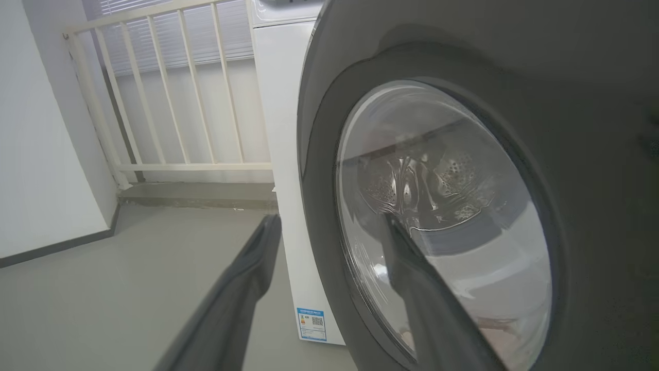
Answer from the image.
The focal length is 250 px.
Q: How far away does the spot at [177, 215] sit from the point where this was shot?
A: 52.8 in
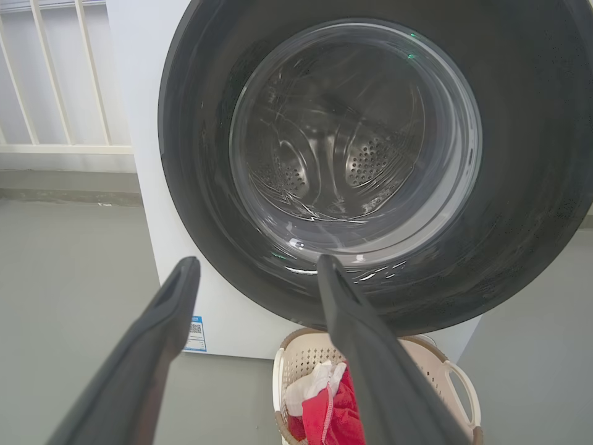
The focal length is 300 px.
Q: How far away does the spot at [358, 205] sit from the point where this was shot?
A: 19.4 in
